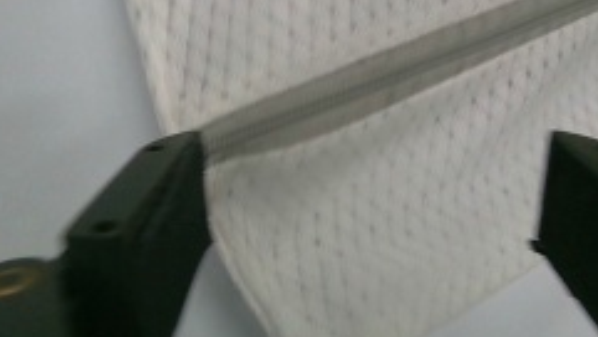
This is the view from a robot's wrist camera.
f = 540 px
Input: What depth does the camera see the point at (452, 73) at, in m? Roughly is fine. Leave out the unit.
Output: 0.17
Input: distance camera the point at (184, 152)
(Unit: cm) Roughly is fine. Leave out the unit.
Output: 9
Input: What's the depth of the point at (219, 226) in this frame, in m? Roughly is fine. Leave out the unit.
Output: 0.13
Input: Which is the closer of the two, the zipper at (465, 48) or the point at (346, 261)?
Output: point at (346, 261)
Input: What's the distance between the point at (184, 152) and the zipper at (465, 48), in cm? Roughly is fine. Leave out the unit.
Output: 12
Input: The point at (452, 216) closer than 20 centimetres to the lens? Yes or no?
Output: Yes
